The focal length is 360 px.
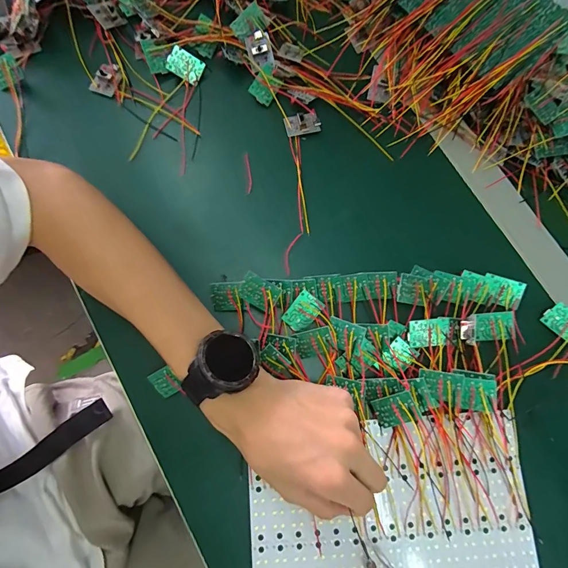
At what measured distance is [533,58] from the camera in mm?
351

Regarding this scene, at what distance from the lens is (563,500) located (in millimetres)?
316

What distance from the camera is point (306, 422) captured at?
0.260 meters

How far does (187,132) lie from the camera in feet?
1.242

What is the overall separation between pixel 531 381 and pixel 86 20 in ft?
1.952

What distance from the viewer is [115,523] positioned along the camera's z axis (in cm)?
37.2

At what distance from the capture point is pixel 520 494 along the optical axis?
311 millimetres

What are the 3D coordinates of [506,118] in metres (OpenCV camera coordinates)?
(0.235, -0.175, 0.375)

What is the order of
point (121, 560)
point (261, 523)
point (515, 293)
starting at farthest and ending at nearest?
point (121, 560) → point (515, 293) → point (261, 523)

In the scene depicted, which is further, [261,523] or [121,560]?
[121,560]

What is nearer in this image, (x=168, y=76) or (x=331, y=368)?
(x=331, y=368)

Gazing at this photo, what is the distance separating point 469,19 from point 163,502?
65.4cm

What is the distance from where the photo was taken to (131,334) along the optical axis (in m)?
0.346

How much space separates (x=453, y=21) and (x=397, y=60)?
63 mm

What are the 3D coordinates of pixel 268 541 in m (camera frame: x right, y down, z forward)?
(-0.013, 0.216, 0.299)

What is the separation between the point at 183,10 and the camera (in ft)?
1.338

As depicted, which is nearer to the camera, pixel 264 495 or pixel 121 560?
pixel 264 495

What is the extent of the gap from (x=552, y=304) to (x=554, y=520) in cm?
19.3

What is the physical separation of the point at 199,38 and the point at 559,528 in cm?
59.0

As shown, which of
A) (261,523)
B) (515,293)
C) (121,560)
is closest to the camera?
(261,523)

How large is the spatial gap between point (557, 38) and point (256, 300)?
396 mm

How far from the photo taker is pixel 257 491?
0.307 m

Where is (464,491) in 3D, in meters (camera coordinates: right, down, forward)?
(0.157, 0.180, 0.309)
